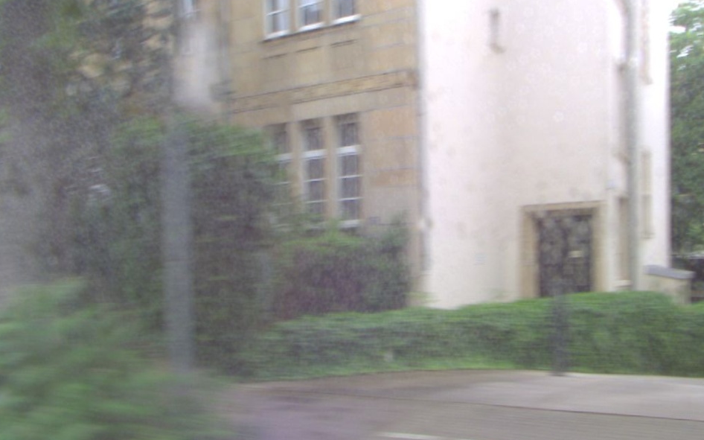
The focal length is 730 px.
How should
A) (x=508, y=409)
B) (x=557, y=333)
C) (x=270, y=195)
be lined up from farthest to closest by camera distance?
(x=557, y=333), (x=270, y=195), (x=508, y=409)

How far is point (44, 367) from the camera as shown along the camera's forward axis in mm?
4752

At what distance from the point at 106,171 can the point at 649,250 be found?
16.2m

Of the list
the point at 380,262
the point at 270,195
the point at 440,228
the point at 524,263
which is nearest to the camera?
the point at 270,195

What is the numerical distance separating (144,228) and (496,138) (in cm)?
1216

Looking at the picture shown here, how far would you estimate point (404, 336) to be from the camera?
1038cm

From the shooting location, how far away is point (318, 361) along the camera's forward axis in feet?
31.5

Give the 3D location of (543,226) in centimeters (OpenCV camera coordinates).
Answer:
(513, 18, 1946)

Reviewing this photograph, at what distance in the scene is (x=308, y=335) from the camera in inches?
381

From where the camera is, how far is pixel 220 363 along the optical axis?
8845 mm

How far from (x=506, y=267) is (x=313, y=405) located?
41.6ft

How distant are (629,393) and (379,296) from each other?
6.24 meters

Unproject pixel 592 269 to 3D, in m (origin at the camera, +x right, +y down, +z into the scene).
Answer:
(6.21, 1.24, 18.70)

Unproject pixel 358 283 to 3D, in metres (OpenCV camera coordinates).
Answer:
(0.12, 1.17, 14.01)

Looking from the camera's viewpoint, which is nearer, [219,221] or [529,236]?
[219,221]

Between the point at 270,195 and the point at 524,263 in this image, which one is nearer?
the point at 270,195

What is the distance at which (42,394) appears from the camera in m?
4.64

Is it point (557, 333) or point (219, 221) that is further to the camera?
point (557, 333)

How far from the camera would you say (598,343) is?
1238cm

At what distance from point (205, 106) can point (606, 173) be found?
47.7ft

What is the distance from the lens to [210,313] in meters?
8.69

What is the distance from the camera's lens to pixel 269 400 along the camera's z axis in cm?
788

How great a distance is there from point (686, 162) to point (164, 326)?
2328cm
